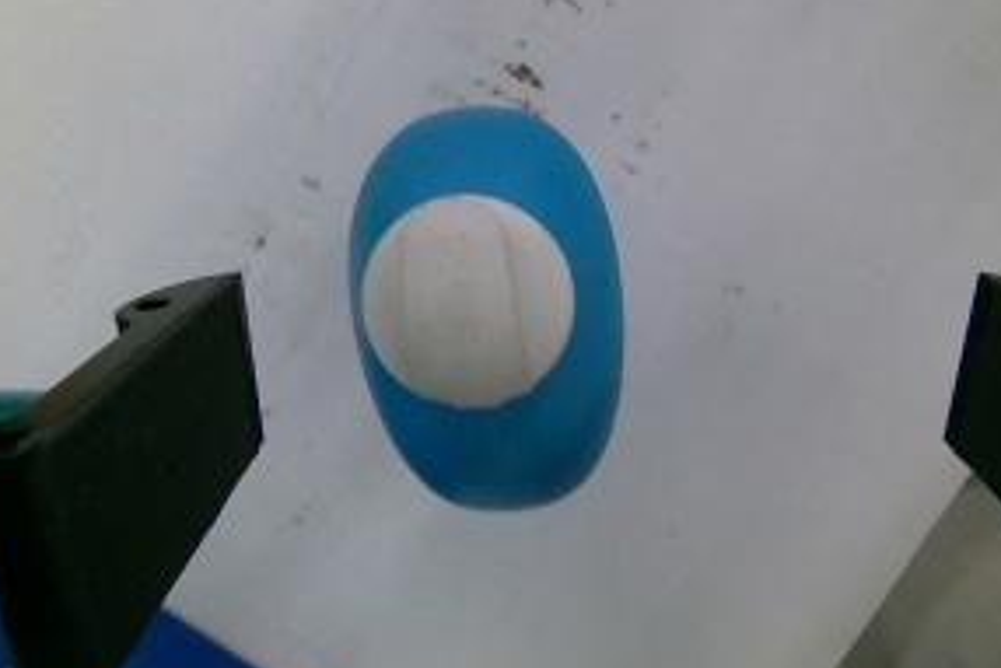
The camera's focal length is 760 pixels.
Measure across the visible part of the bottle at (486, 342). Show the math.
True span ≈ 7.6 cm
Opposite edges: (486, 110), (486, 508)
Apparent span = 508 − 110 = 398 px
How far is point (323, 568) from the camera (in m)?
0.314
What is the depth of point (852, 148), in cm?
29.8
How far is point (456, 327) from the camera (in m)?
0.107
